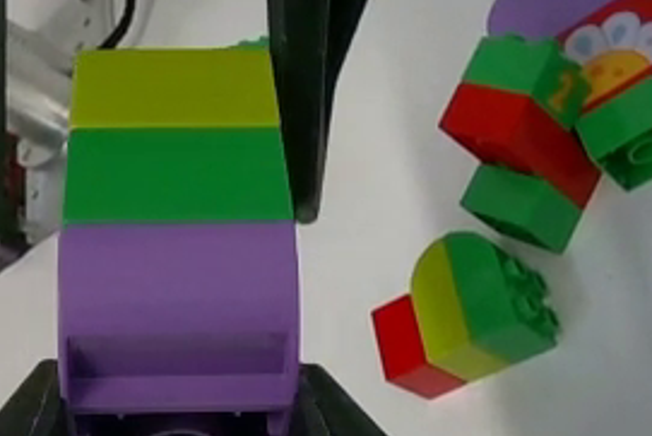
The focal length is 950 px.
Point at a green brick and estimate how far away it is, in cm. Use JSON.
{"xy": [126, 177], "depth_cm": 13.5}
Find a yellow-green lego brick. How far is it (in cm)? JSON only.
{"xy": [126, 87], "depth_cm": 14.6}
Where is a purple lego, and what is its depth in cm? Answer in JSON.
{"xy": [179, 311], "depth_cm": 12.4}
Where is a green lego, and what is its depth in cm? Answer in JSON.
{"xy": [633, 136], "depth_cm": 32.9}
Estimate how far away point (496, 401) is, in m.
0.36
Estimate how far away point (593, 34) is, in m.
0.35
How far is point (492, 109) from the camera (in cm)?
33.8
